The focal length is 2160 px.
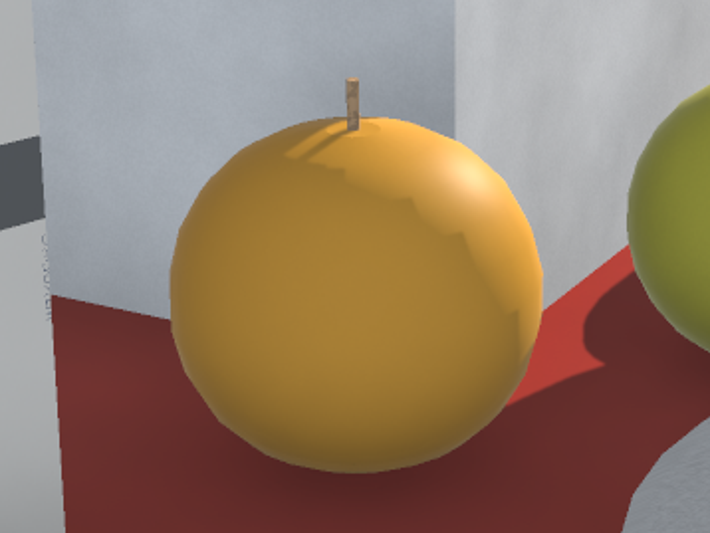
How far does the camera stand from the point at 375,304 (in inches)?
15.69

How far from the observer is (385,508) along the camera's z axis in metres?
0.423

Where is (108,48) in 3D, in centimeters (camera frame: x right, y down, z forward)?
(-5.7, -5.1, 49.9)

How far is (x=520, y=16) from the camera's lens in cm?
48.0

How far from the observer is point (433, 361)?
0.404 m

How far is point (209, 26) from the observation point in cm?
48.3

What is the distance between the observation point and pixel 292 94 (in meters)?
0.478

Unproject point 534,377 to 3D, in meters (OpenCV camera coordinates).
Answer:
(0.040, 0.025, 0.481)

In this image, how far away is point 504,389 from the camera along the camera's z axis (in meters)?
0.421

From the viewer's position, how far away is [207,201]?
0.421 metres

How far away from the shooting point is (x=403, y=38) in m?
0.459
